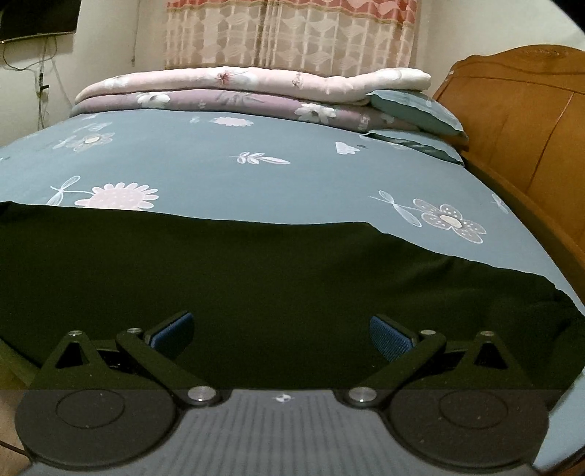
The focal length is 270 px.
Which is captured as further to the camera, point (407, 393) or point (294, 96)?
point (294, 96)

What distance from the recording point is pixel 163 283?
0.750ft

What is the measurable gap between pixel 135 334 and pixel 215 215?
0.874ft

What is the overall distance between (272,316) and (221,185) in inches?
10.63

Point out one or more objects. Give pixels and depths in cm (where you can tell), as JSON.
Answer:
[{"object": "patterned curtain", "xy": [285, 33], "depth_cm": 182.9}, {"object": "wooden headboard", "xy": [512, 121]}, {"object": "black garment", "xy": [255, 286], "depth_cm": 24.2}, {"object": "blue flowered sheet", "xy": [219, 164], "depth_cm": 48.8}]

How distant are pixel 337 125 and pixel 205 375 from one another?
1033 millimetres

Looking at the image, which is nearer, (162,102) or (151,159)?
(151,159)

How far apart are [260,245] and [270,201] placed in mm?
124

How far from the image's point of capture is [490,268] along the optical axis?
0.264 m

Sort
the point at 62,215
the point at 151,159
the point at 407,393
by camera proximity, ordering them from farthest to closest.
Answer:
the point at 151,159, the point at 62,215, the point at 407,393

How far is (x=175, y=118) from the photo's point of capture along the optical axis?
84.0cm

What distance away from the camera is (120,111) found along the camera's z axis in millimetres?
1018

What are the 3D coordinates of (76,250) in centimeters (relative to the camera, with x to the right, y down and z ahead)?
(-23.1, -0.1, 23.8)

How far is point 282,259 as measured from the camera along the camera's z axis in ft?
0.900

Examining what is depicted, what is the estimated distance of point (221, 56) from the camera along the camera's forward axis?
2.047 meters

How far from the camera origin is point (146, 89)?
1.030 metres

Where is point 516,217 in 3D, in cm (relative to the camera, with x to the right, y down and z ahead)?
(62.7, -9.2, 53.3)

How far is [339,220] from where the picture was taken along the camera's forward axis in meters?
0.372
